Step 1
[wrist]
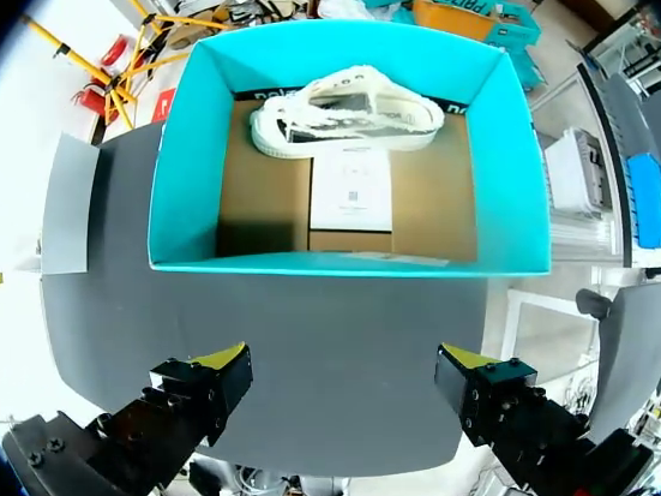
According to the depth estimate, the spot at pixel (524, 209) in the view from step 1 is nine inches from the camera.
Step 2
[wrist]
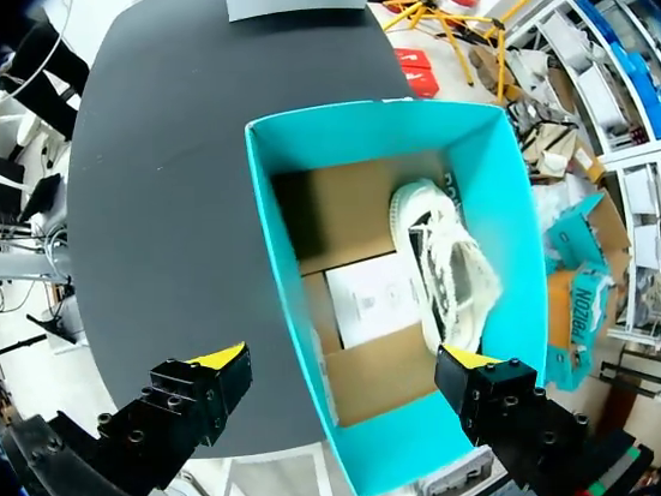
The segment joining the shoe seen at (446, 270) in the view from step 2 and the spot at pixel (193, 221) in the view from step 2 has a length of thirteen inches.
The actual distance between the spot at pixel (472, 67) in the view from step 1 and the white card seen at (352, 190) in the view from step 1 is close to ten inches.
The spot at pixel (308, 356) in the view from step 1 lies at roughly fourteen inches from the camera.
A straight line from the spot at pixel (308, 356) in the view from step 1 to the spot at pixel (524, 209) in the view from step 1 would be fourteen inches long.
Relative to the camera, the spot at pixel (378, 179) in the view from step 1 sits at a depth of fourteen inches.
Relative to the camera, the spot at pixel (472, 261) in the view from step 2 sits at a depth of eleven inches.
